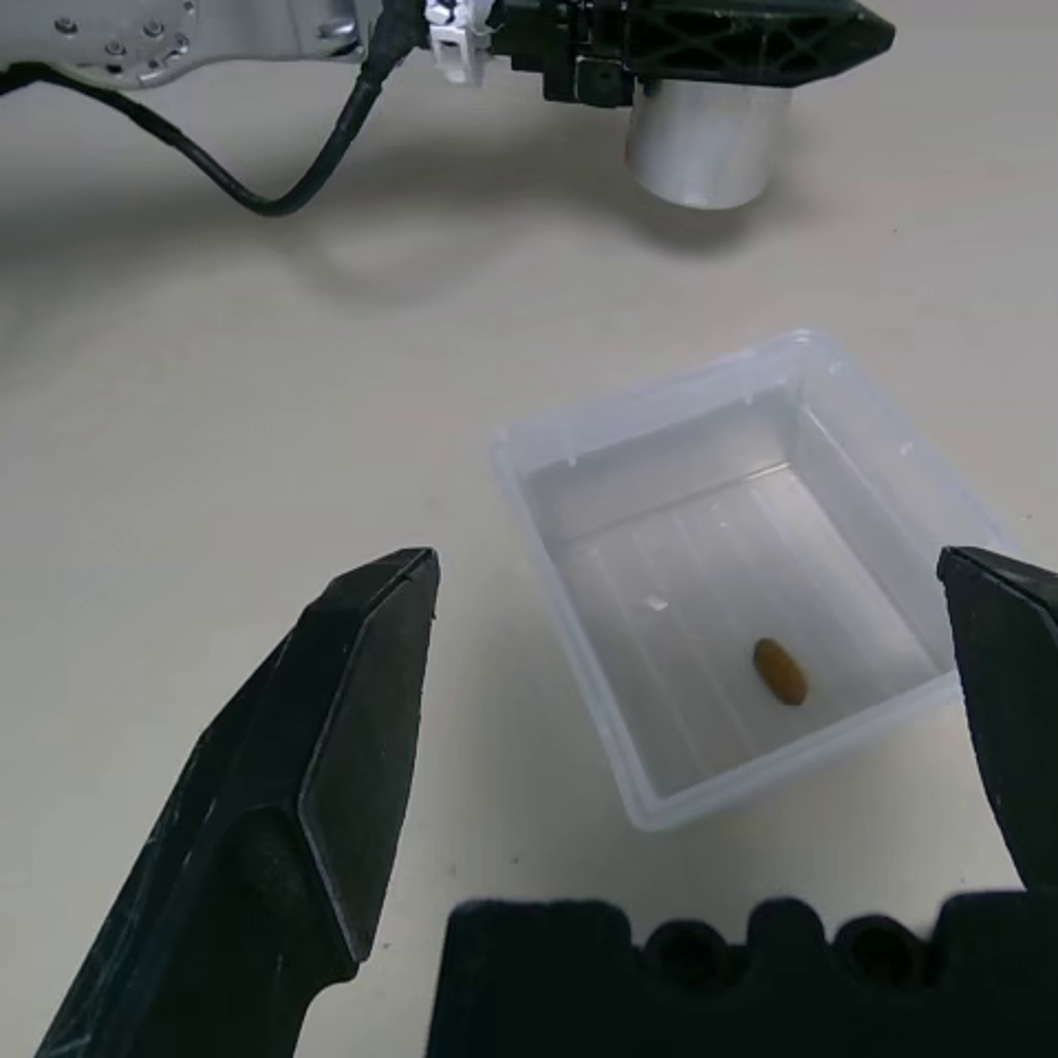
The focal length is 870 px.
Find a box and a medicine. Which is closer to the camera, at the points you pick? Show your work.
Box: pixel (743, 501), depth ≈ 26.2 cm
Medicine: pixel (776, 666), depth ≈ 21.8 cm
Compare the depths: 21.8 < 26.2
Closer to the camera: medicine
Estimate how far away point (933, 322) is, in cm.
31.1
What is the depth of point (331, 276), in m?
0.37
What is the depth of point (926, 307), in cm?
31.7
